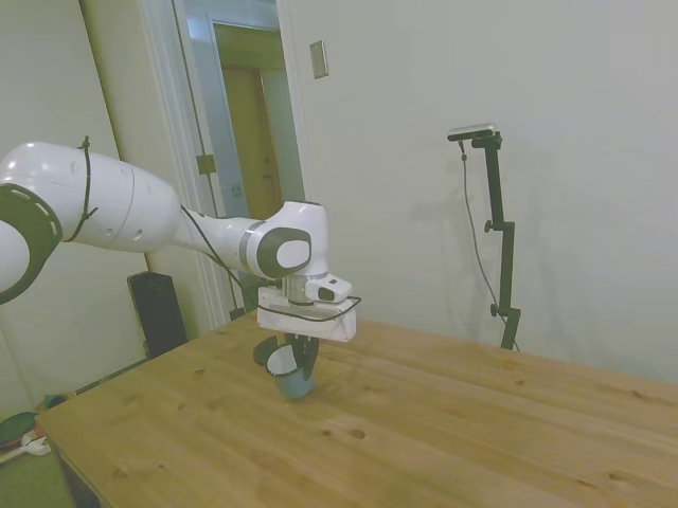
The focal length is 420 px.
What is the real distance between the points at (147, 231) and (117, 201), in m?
0.052
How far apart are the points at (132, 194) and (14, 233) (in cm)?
14.6
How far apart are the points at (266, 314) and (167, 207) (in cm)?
35.5
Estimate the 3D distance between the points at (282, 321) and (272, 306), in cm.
3.5
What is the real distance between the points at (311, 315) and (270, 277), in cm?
14.1
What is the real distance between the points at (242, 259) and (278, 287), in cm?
14.3
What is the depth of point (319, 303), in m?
0.759
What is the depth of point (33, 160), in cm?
42.4
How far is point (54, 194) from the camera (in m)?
0.430
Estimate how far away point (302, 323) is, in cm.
79.2
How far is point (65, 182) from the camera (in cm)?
43.5
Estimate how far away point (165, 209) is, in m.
0.521
